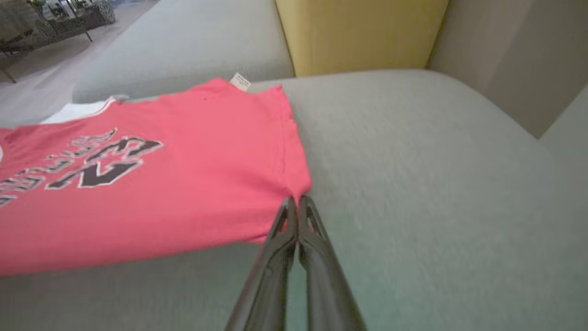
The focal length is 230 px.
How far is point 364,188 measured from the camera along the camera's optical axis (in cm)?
24.1

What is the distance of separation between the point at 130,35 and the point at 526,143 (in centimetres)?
103.0

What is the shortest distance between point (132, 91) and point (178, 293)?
0.543 meters

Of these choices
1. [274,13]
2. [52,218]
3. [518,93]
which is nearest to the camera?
[52,218]

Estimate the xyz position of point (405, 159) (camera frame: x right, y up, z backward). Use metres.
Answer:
(0.132, 0.006, -0.268)

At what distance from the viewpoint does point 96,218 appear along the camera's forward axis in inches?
6.77

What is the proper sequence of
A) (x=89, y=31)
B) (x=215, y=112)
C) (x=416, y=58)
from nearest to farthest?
(x=215, y=112), (x=416, y=58), (x=89, y=31)

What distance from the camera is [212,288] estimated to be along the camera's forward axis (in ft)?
0.597

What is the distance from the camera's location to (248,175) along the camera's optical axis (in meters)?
0.195

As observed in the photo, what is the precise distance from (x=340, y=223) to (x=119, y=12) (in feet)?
11.630

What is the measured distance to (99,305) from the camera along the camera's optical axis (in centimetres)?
17.4

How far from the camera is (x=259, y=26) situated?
28.81 inches

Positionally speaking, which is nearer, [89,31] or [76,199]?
[76,199]

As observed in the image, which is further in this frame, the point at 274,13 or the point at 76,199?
the point at 274,13

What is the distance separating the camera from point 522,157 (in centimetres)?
27.0

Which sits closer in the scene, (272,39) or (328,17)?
(328,17)

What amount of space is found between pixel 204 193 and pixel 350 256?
0.438ft

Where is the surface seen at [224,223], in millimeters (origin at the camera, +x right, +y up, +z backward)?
(-50, -43, -165)

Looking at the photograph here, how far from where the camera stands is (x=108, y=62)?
593 mm

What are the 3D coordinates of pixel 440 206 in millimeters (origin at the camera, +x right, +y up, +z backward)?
(146, -42, -225)

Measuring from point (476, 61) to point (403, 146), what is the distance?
0.293m

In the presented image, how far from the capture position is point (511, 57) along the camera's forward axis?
366mm

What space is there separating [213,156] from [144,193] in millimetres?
65
